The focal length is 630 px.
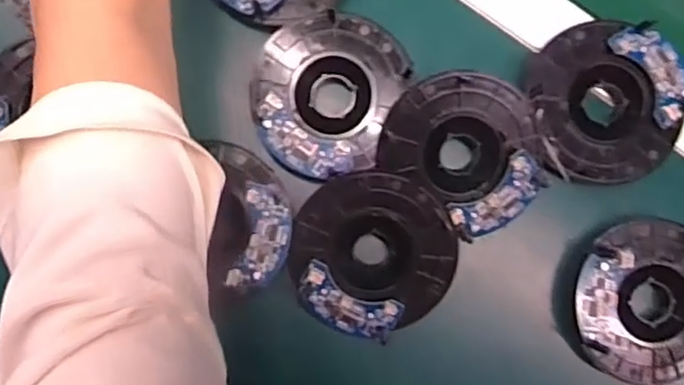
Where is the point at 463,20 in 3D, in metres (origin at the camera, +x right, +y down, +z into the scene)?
(0.081, -0.114, 0.416)

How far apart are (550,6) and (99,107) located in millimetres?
302

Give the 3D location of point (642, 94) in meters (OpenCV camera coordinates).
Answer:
(0.191, -0.062, 0.397)

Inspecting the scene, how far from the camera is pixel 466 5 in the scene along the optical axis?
41.6cm

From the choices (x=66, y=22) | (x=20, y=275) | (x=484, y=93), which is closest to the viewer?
(x=20, y=275)

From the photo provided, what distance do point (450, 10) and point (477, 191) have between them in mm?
122

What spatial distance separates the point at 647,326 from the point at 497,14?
0.737ft

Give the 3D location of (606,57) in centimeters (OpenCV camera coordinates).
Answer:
(16.6, -8.5, 39.3)

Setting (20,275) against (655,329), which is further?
(655,329)

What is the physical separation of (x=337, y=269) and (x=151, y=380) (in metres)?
0.20

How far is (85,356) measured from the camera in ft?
0.66

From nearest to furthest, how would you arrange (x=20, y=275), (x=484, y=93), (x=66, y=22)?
1. (x=20, y=275)
2. (x=66, y=22)
3. (x=484, y=93)

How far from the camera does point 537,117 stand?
1.295ft

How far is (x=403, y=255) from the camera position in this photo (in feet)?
1.28

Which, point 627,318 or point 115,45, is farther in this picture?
point 627,318

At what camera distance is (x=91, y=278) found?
0.21 metres

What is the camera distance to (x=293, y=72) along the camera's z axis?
1.281 feet

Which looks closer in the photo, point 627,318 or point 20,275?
point 20,275

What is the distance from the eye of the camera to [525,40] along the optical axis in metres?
0.41

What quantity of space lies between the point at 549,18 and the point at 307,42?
0.16m

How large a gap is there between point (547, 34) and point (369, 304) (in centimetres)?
20.8

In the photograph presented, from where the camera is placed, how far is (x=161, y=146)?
24.7 cm

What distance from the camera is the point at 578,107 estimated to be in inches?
15.69
